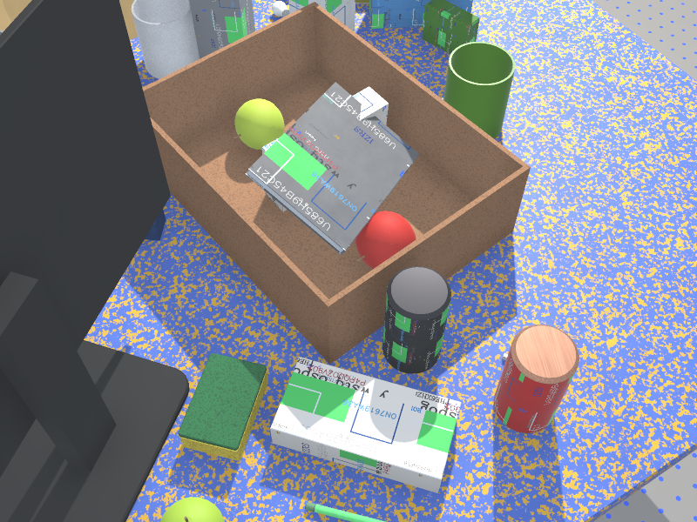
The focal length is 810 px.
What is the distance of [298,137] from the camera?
94.7 centimetres

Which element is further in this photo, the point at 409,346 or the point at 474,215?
the point at 474,215

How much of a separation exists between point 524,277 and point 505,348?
106 millimetres

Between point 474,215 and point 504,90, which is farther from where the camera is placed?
point 504,90

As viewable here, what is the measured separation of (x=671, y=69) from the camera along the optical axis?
1.208m

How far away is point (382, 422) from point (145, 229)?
0.323 metres

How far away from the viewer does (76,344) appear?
0.778 meters

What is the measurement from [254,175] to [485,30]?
0.555 metres

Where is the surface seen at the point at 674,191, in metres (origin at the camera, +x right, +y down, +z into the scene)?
(0.431, -0.092, 1.064)

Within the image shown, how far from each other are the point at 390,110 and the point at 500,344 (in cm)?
36.0

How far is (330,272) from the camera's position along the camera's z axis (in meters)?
0.980

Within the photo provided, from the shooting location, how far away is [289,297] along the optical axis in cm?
89.4

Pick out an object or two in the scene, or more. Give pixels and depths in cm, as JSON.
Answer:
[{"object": "sponge", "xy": [224, 406], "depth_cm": 84.0}, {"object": "box", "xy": [448, 25], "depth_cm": 119.0}, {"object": "can", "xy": [535, 378], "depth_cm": 76.6}, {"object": "bulb", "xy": [280, 9], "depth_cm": 125.9}]

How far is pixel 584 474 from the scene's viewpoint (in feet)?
2.737

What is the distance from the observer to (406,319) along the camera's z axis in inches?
31.95

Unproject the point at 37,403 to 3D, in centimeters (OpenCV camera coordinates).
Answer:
(-27.2, 12.4, 70.2)

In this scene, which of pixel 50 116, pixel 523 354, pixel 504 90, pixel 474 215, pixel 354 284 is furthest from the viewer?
pixel 504 90

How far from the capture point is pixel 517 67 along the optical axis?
1209mm
